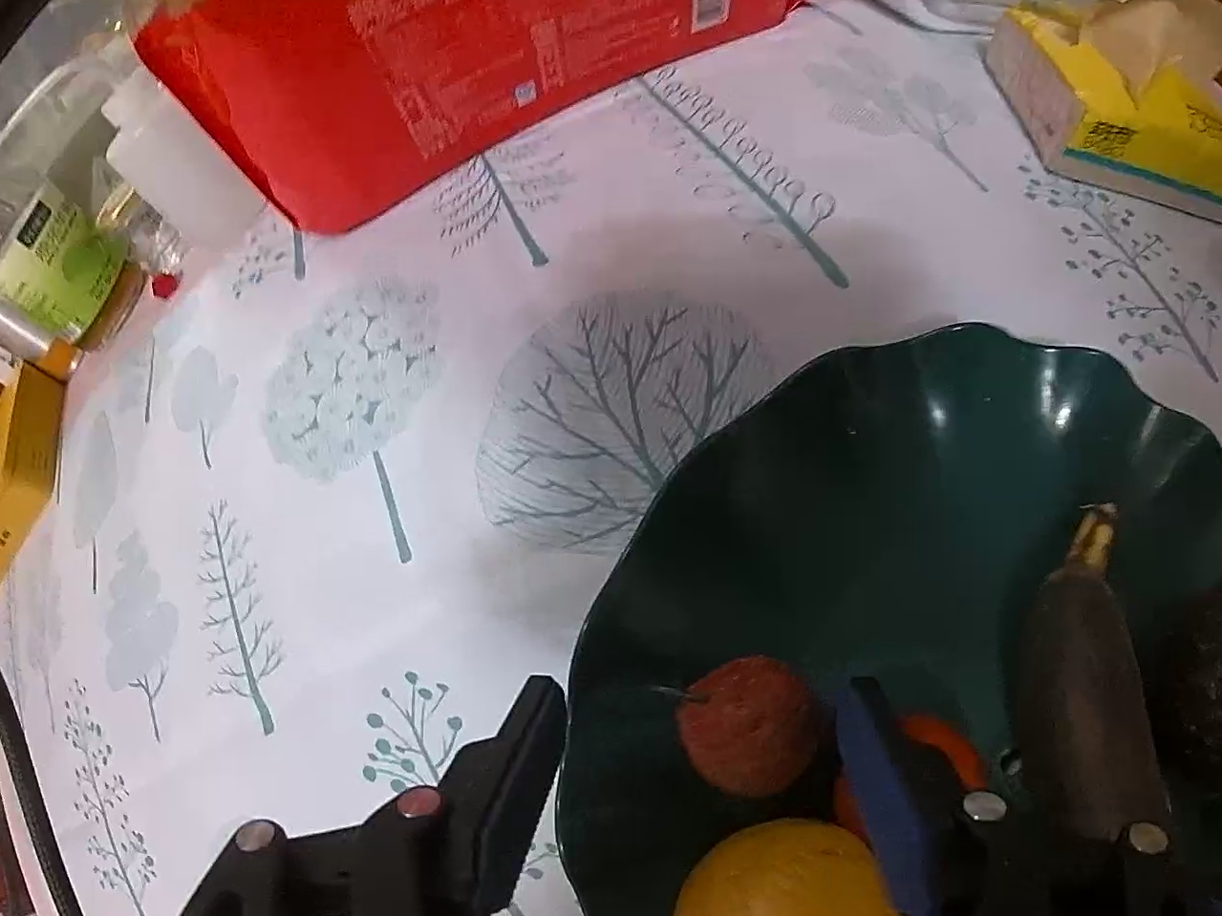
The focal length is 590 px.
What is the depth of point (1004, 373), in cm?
14.7
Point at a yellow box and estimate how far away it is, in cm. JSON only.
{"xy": [1098, 134], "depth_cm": 16.0}
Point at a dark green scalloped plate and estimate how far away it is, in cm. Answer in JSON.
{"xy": [880, 521], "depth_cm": 15.5}
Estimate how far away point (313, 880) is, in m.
0.062
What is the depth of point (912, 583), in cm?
15.4
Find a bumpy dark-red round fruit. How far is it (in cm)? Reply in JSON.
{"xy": [747, 724], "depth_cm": 12.9}
